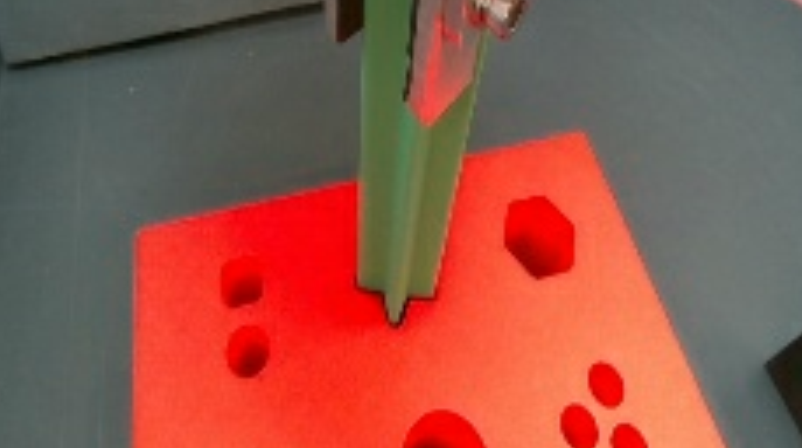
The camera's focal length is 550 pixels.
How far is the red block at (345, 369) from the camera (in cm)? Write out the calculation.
True size ≈ 23.1 cm
Edge pixels: (138, 369), (688, 369)
Size in pixels = 688 − 138 = 550 px
Distance from the camera = focal length × true size / size in pixels = 550 × 23.1 / 550 = 23.1 cm
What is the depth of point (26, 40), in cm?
35.9
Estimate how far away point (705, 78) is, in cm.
38.0
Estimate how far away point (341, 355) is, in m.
0.231
